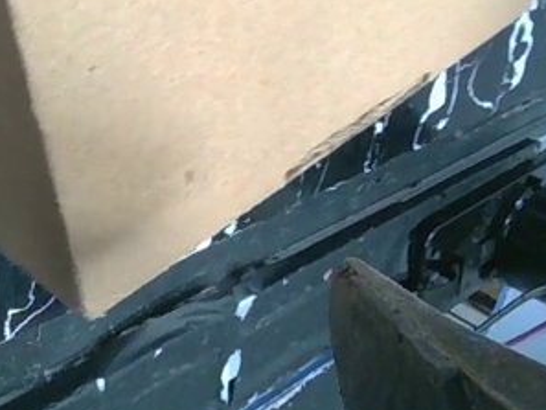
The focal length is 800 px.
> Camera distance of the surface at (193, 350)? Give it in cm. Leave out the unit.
31.2
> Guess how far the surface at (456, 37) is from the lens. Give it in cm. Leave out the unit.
23.4
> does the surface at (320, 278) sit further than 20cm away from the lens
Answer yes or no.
Yes.
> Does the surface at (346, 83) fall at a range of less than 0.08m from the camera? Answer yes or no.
No.
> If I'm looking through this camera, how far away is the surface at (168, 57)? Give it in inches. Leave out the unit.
5.8
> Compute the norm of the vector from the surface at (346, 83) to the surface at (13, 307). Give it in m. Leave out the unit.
0.115
